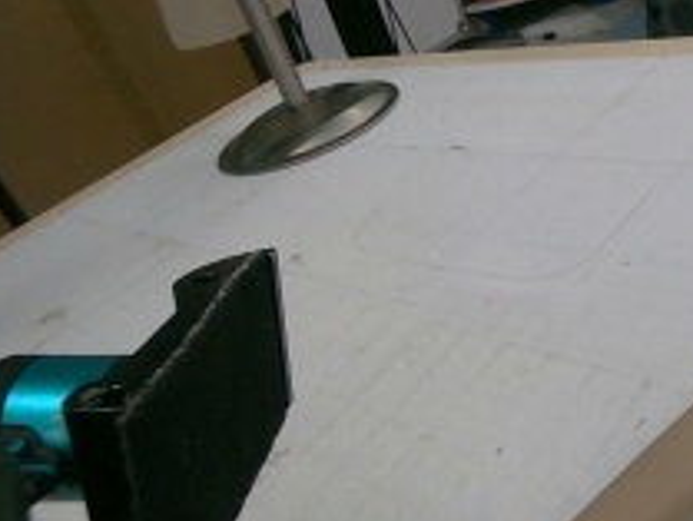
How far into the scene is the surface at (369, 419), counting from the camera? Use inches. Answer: 10.3 in
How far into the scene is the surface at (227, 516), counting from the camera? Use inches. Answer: 3.4 in
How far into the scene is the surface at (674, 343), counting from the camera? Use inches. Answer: 8.9 in
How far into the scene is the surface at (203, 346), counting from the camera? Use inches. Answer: 3.3 in
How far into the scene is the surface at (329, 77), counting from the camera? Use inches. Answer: 27.0 in
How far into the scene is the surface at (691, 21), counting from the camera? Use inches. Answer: 60.3 in
